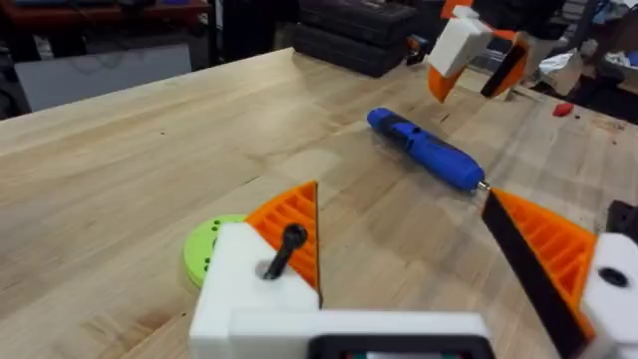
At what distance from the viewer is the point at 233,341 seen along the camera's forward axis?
0.384 feet

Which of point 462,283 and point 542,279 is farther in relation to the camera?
point 462,283

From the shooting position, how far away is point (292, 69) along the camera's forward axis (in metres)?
0.779

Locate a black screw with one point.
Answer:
(284,250)

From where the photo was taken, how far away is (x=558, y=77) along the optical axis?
1.468 meters

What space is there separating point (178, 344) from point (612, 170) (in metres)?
0.692

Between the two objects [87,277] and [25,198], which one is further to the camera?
[25,198]

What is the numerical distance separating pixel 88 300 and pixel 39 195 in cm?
16.2

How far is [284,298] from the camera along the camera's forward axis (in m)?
0.139

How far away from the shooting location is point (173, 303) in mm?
309

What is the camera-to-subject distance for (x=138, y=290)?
31.4 centimetres

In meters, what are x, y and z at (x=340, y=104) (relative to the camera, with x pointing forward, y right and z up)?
(0.668, 0.045, 0.145)

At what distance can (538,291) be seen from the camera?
131 millimetres

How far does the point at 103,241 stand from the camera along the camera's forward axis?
13.81 inches

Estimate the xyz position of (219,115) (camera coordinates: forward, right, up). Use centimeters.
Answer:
(58.0, -15.4, 10.8)

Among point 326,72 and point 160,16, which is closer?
point 326,72

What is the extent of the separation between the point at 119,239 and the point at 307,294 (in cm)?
28.7

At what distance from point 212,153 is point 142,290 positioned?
0.734 ft
